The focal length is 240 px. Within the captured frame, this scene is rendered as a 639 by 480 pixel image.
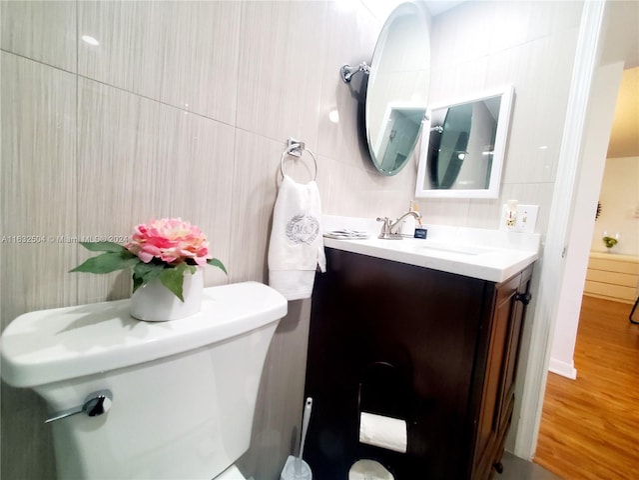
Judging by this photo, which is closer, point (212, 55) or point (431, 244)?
point (212, 55)

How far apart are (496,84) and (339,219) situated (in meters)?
1.00

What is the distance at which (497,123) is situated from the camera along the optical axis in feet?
3.67

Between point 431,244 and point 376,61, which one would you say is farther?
point 431,244

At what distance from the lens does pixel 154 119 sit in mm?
524

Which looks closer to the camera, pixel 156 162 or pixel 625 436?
pixel 156 162

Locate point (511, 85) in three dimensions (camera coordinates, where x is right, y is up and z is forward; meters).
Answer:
(0.86, 0.69, 1.09)

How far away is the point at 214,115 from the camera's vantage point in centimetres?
61

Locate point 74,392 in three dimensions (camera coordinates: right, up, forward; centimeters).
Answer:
(-35, -22, 34)

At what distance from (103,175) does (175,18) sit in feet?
1.23

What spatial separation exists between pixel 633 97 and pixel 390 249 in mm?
2942

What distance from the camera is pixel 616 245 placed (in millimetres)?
4098

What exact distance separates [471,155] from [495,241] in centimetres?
44

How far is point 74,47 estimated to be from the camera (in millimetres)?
430

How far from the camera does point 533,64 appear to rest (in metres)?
1.04

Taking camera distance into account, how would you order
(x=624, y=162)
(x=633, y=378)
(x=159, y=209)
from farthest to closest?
(x=624, y=162)
(x=633, y=378)
(x=159, y=209)

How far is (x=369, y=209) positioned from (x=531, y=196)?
27.0 inches

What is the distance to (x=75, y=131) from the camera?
45 cm

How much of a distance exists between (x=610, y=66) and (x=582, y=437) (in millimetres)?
2149

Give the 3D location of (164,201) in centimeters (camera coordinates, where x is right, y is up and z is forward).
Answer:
(-36, 9, 56)

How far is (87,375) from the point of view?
35 cm

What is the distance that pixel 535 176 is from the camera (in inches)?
40.8

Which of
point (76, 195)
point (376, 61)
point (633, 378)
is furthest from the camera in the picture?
point (633, 378)
